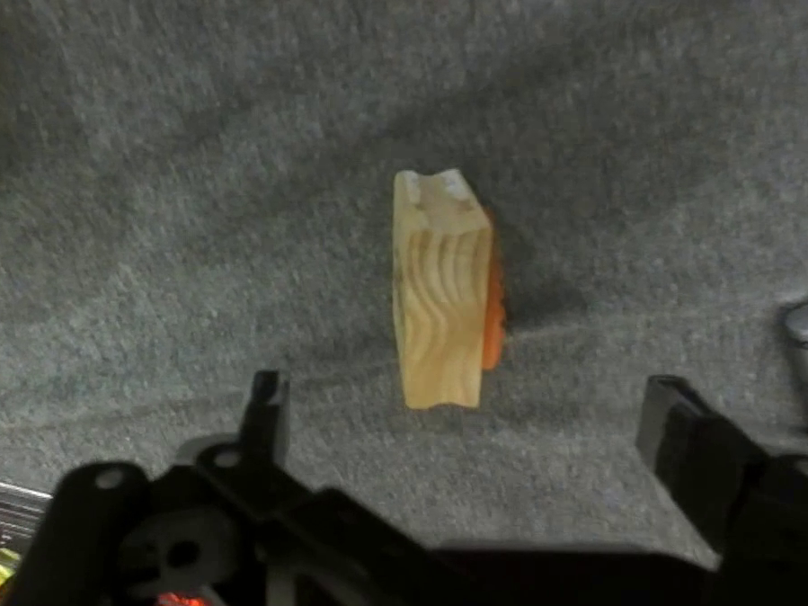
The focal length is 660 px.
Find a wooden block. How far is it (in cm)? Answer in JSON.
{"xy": [442, 305], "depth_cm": 17.5}
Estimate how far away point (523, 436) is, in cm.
24.4
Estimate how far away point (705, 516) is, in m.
0.134
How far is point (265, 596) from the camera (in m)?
0.101
